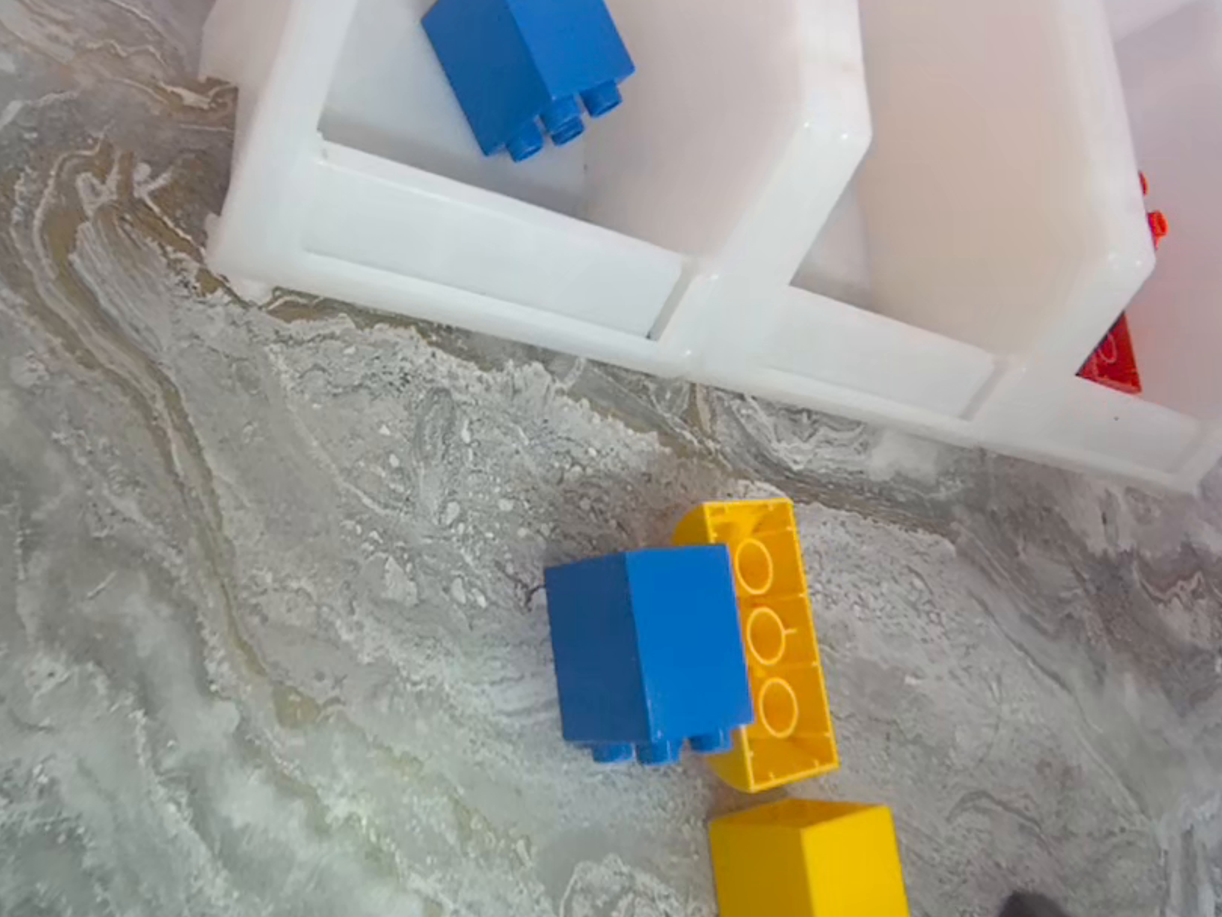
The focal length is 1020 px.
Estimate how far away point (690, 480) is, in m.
0.282
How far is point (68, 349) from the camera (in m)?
0.201
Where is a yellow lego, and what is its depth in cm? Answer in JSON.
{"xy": [810, 883], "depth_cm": 22.9}
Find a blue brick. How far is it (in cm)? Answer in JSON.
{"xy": [649, 637], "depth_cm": 22.1}
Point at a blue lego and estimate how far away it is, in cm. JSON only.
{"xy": [528, 46], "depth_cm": 24.2}
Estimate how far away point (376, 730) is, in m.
0.216
